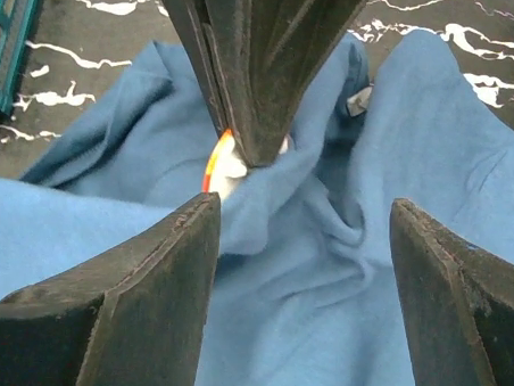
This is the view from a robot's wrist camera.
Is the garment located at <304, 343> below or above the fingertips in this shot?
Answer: below
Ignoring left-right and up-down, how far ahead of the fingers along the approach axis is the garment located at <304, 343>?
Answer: roughly 1.1 centimeters
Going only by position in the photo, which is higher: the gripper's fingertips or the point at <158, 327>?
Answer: the gripper's fingertips
